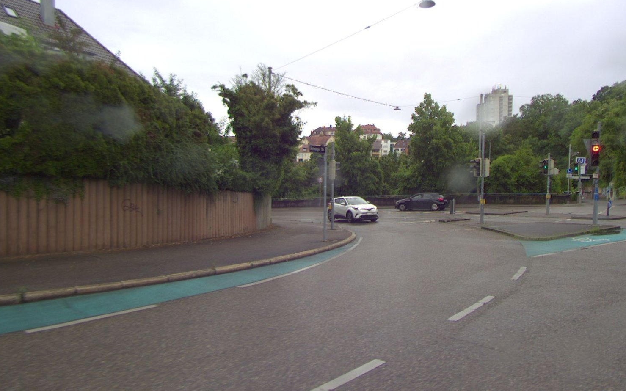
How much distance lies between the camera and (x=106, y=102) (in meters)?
9.41

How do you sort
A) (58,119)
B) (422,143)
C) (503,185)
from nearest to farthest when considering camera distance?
(58,119) < (503,185) < (422,143)

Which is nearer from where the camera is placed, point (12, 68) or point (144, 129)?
point (12, 68)

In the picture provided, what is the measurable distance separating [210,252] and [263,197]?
7.31 meters

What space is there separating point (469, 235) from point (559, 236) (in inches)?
111

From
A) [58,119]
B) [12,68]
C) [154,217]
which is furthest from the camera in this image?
[154,217]

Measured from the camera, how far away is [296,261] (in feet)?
31.7

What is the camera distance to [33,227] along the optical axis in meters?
8.92

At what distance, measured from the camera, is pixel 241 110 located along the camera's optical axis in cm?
1638

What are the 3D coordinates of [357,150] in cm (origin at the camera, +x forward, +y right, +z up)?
(4312, 462, 448)

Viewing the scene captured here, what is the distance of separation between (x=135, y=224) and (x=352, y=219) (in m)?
15.3

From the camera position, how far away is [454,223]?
763 inches

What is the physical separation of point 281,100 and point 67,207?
30.2 ft

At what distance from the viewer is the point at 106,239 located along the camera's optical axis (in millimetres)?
10248

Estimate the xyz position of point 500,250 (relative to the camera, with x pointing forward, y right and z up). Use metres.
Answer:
(10.43, 4.78, -1.35)

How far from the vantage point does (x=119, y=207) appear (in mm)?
10537

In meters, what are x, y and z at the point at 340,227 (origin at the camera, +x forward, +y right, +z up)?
(19.33, 1.29, -1.42)

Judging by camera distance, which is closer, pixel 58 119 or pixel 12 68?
pixel 12 68

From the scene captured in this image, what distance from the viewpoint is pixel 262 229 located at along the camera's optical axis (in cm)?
1706

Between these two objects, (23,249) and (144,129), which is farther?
(144,129)

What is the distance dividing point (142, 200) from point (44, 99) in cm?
339

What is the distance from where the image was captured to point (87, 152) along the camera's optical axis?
30.6ft

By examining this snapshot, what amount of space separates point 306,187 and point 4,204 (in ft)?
131
